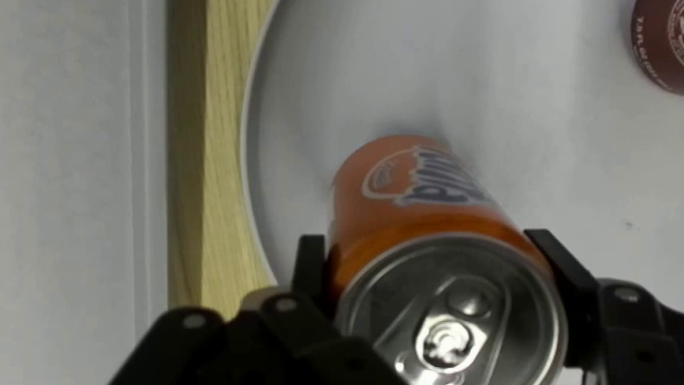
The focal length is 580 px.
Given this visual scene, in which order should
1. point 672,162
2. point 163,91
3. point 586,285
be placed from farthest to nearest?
point 672,162 > point 163,91 > point 586,285

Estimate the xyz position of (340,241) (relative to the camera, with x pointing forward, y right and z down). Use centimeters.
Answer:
(15.2, -0.1, 1.3)

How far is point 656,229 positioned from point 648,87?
0.062 meters

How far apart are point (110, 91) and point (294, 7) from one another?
0.280 ft

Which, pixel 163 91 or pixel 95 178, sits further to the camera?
pixel 95 178

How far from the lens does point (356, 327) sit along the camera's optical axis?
0.137 meters

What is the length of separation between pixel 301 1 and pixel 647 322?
0.162 metres

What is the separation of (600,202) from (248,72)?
6.15 inches

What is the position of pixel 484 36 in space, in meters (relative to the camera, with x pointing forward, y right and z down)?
(0.231, 0.056, -0.062)

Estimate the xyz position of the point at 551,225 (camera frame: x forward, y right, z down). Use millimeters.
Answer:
(252, 90, 14)

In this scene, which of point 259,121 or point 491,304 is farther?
point 259,121

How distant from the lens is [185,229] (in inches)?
10.11

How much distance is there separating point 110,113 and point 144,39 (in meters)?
0.039

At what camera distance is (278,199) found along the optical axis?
242mm

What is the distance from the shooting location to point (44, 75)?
0.773 feet

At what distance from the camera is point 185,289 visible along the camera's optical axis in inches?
10.42

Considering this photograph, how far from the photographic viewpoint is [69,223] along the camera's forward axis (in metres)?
0.253

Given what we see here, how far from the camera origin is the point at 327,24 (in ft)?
0.741

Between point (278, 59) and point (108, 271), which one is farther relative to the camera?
point (108, 271)

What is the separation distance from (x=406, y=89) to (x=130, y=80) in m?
0.114

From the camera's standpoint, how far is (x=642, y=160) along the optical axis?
24.4cm

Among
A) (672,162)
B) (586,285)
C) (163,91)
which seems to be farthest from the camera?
(672,162)

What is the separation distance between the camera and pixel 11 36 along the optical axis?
0.232 metres
